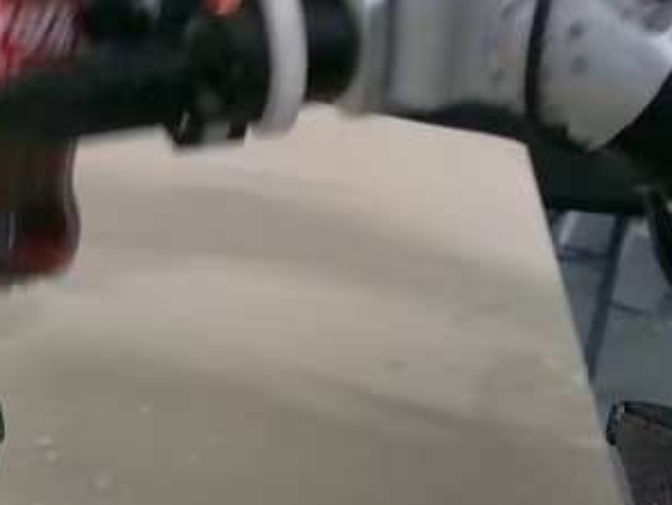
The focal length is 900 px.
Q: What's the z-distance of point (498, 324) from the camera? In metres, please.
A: 0.455 metres
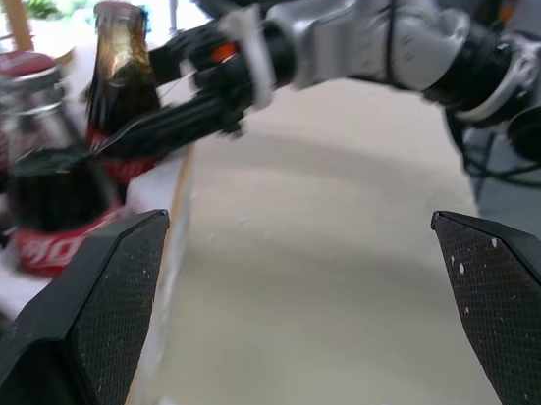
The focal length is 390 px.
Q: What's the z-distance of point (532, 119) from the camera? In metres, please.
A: 0.267 metres
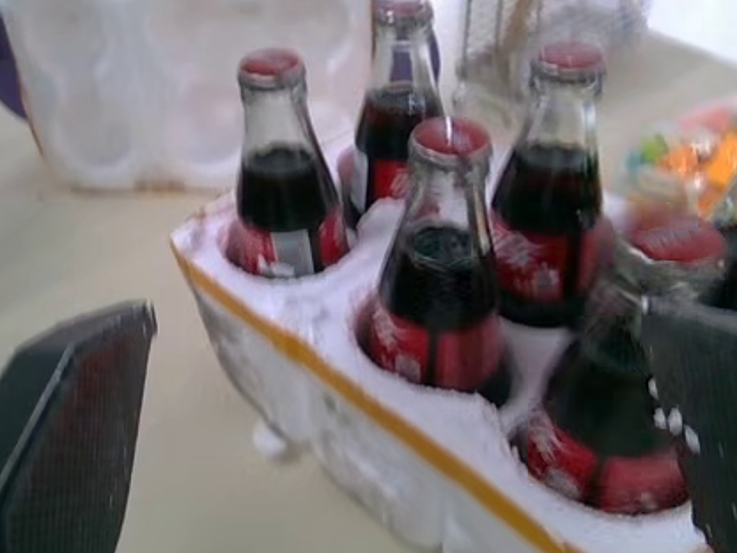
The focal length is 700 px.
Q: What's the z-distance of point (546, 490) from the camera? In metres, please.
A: 0.227 metres
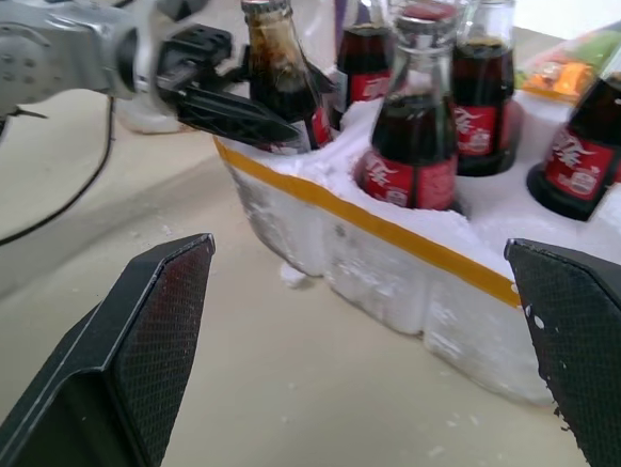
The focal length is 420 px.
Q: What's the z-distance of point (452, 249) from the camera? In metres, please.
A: 0.196 metres
